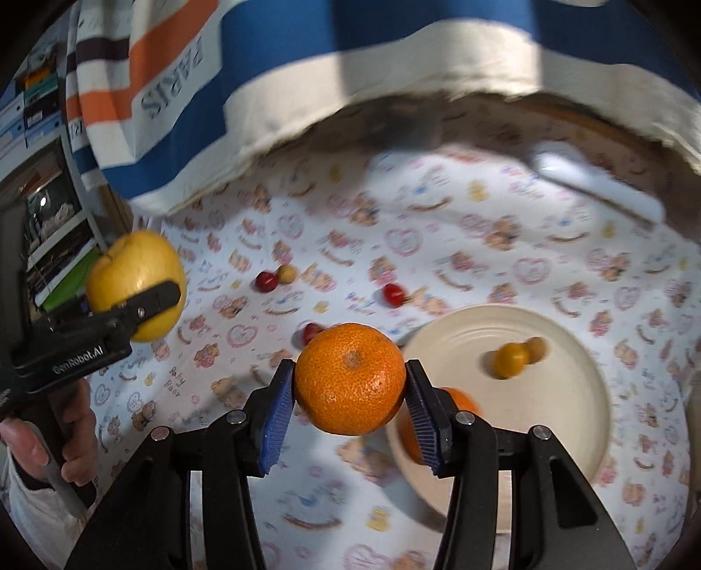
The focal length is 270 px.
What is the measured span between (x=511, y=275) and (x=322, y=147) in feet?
0.781

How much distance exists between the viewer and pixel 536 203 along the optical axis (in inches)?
6.87

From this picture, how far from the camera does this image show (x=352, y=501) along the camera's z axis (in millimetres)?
144

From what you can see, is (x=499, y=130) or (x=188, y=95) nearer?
(x=188, y=95)

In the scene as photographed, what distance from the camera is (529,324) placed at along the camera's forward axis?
214 mm

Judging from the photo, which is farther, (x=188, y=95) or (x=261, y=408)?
(x=188, y=95)

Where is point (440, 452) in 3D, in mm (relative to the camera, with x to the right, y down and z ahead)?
(26, 45, 65)

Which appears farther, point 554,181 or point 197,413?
point 197,413

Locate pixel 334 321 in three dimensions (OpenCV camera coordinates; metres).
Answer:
(-0.016, 0.026, 0.273)

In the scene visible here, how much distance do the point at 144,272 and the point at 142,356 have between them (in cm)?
19.1

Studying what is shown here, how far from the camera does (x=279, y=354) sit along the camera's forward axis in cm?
24.9

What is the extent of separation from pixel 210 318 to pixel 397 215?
244 mm

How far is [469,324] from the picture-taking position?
0.747ft

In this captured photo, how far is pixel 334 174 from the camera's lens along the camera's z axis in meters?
0.240

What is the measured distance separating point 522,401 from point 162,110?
48.3 centimetres

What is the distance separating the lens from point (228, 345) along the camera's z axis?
0.261 meters

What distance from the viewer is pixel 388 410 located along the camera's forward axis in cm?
10.3

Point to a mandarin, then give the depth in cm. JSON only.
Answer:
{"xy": [350, 378], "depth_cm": 10.4}
